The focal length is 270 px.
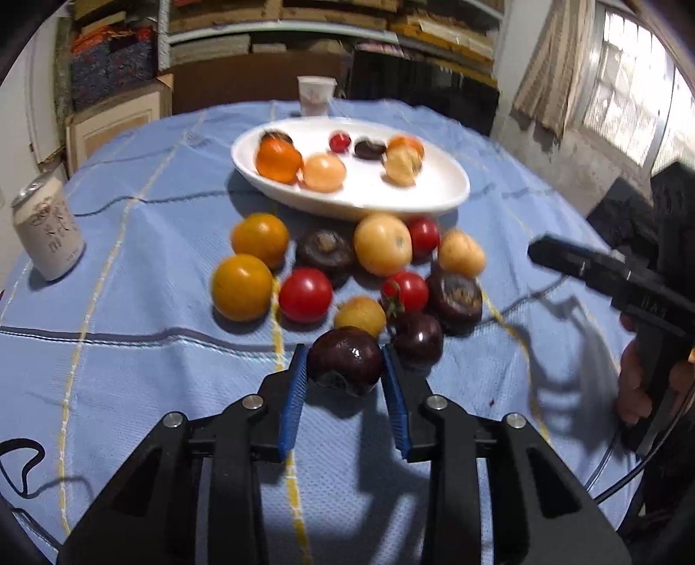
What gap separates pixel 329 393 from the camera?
0.424 feet

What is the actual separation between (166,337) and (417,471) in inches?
6.17

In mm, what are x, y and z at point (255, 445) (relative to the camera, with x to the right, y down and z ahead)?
(-24, 44, 62)

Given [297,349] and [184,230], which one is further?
[184,230]

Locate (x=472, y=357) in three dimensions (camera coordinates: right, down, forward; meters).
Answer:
(0.083, 0.045, 0.154)

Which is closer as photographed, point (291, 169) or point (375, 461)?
point (375, 461)

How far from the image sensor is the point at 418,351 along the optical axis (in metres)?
0.129

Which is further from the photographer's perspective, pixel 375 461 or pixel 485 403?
pixel 485 403

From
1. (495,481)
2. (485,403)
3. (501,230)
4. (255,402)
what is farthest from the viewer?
(501,230)

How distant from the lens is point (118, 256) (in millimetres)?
167

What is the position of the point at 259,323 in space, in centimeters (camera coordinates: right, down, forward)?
(-5.0, 2.2, 15.1)

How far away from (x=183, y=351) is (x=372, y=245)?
0.427 ft

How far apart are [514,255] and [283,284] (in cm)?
22.7

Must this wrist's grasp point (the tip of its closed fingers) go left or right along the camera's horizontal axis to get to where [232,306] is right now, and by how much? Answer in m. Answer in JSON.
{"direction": "left", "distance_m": 0.058}

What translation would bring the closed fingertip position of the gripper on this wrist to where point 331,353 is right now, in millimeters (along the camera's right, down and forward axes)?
(-5, -7, -22)

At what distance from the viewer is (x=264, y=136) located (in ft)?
0.872

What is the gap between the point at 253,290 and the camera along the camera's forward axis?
13.5 centimetres

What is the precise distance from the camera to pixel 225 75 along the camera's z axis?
0.853 meters

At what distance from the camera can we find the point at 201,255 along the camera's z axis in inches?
7.02

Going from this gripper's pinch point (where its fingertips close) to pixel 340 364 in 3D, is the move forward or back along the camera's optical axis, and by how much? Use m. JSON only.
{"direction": "back", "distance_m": 0.024}

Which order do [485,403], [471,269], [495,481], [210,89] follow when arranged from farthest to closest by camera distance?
[210,89] → [471,269] → [485,403] → [495,481]

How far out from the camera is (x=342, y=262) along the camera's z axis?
16.7 centimetres

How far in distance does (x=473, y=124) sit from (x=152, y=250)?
1.784 m

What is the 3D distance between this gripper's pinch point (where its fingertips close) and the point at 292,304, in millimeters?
39

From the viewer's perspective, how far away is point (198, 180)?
0.249 m

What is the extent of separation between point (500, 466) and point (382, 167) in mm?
313

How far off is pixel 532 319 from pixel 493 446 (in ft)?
0.531
